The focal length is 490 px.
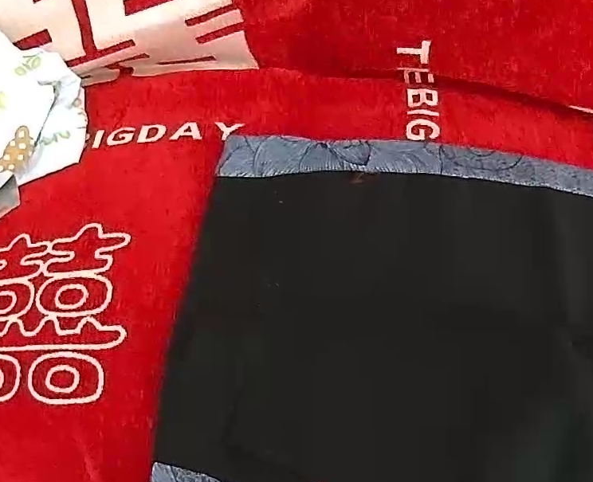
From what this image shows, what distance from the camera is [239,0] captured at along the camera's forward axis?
451 mm

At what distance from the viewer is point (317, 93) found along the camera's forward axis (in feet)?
1.710

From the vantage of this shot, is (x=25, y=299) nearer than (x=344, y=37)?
Yes

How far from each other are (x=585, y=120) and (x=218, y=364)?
0.450 meters

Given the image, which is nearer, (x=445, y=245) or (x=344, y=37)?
(x=445, y=245)

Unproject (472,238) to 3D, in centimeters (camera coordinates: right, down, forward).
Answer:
(14.2, -0.6, 38.5)

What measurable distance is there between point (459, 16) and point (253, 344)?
35.5 centimetres

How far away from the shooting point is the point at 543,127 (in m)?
0.460

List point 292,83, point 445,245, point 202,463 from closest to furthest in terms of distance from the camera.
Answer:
1. point 202,463
2. point 445,245
3. point 292,83

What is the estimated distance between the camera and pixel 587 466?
273 mm

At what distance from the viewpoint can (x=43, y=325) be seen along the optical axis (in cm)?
40.0

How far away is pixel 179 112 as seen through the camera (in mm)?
521

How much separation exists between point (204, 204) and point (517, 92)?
13.51 inches

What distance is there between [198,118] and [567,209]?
1.231 ft

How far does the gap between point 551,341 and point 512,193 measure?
0.455 ft

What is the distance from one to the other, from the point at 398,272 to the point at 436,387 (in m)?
0.097

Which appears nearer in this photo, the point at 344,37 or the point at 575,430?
the point at 575,430

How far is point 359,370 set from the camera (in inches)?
13.39

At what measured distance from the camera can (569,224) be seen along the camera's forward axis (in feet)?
1.254

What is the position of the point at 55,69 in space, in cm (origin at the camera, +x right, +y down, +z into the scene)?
(-27.2, -21.2, 49.9)

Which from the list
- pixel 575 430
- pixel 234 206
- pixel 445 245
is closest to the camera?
pixel 575 430

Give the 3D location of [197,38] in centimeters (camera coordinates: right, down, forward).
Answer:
(-10.7, -22.7, 50.4)

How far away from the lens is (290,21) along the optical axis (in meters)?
0.482
